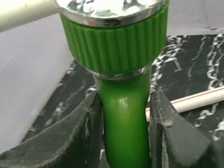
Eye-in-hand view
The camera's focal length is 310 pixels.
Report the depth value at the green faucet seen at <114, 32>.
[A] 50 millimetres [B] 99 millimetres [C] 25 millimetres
B
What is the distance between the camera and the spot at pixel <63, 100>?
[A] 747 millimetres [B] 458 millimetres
A
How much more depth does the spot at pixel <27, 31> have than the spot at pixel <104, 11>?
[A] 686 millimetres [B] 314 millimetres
A
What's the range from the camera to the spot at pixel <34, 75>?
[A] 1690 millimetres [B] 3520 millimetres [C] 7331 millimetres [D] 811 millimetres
D
